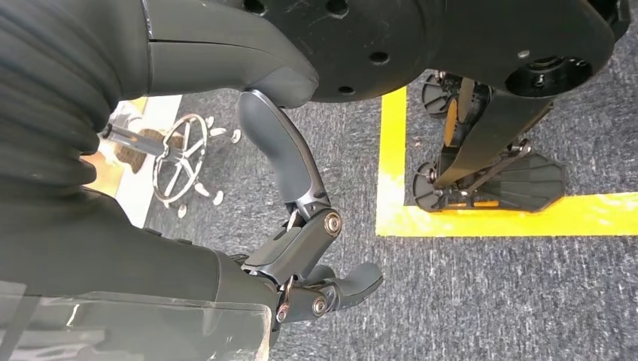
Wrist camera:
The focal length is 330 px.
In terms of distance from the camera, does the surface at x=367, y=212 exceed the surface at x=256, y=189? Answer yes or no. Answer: No
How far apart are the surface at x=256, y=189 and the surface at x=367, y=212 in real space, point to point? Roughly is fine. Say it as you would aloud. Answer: Seventeen inches
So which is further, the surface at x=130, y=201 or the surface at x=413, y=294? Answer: The surface at x=130, y=201
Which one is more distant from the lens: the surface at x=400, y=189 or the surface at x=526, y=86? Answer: The surface at x=400, y=189
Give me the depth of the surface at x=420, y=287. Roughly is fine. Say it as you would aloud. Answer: Twenty-five inches
